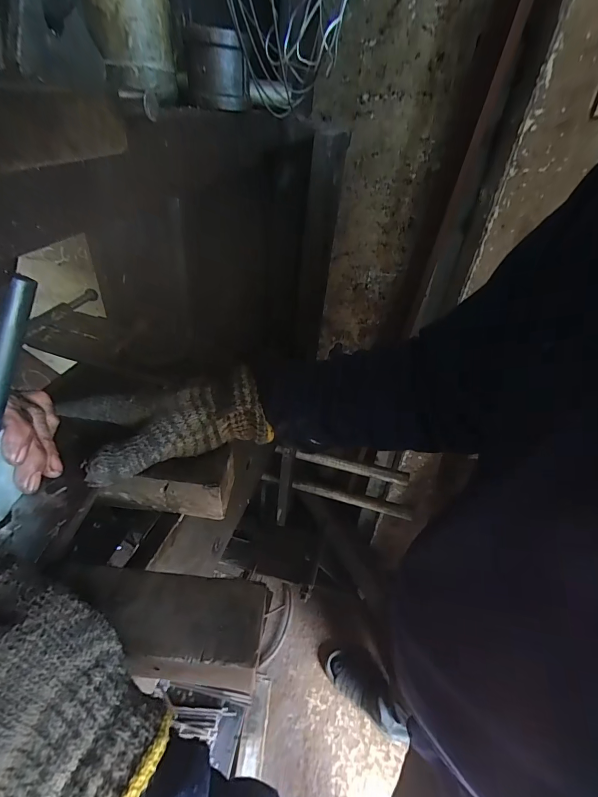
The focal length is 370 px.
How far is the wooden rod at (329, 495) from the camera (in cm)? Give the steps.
Edge pixels: (262, 474), (411, 515)
True span ~ 32.2 cm
Span in pixels = sqrt((411 - 262)**2 + (515 - 474)**2) = 155 px
Distance from the camera = focal length * true span / span in pixels = 370 * 32.2 / 155 = 76.9 cm
